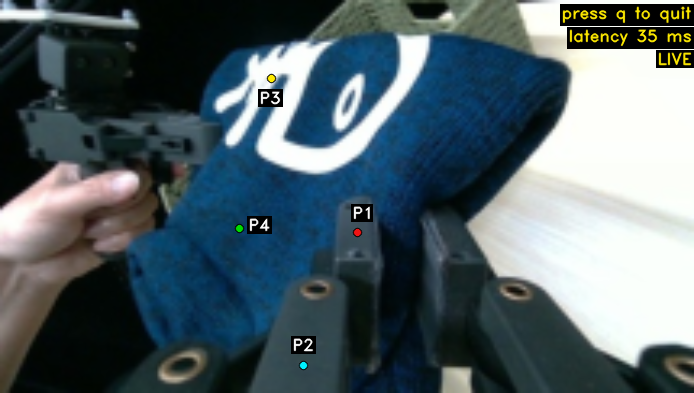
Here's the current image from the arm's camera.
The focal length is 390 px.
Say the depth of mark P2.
~0.051 metres

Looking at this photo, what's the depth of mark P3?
~0.196 metres

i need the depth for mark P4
~0.169 metres

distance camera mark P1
~0.083 metres

